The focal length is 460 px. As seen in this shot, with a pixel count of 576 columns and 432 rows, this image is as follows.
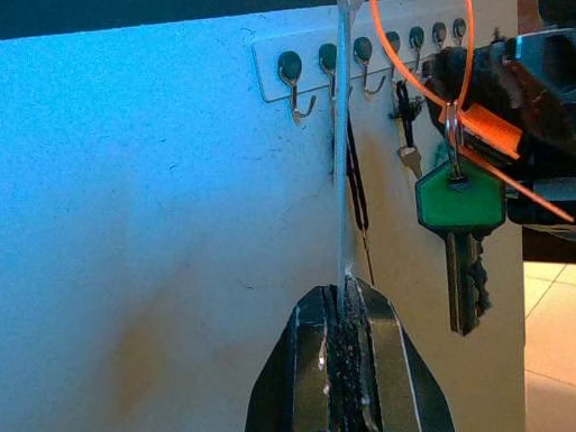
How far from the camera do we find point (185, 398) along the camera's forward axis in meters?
0.283

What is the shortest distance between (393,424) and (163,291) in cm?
21.8

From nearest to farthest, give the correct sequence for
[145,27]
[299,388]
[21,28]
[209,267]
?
[299,388] < [21,28] < [145,27] < [209,267]

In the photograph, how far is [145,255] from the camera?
0.257 m

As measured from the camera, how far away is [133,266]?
9.96 inches

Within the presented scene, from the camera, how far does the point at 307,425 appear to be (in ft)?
0.224

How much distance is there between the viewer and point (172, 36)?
250mm

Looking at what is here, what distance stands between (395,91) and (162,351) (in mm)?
292

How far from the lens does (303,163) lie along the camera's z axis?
340mm

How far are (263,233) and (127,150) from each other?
0.114m

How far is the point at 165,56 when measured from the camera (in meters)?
0.250

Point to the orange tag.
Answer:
(488, 132)

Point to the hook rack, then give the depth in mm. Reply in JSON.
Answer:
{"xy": [359, 57], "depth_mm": 365}

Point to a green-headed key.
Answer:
(458, 200)

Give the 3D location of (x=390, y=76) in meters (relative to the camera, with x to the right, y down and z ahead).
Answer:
(0.088, -0.121, 0.400)

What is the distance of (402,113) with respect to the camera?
41.3 centimetres

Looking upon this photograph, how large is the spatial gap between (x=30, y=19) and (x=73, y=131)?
2.05 inches

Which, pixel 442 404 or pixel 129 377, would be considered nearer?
pixel 442 404

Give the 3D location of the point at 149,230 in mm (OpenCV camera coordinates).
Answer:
(-79, 9, 258)

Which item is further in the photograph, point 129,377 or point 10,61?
point 129,377
